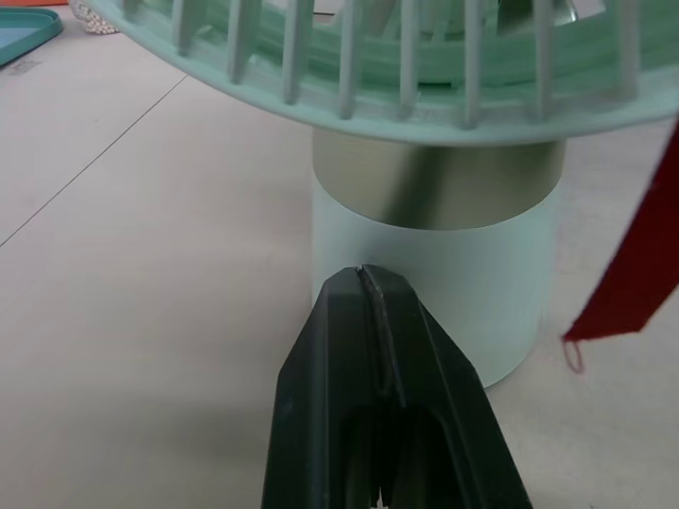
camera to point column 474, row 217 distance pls about 9.2 centimeters
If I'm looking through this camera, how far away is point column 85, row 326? about 15.1 centimeters
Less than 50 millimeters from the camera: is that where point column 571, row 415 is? no
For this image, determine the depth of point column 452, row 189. about 8.9 centimeters
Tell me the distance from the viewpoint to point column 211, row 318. about 15.1 centimeters
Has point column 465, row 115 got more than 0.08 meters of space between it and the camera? no
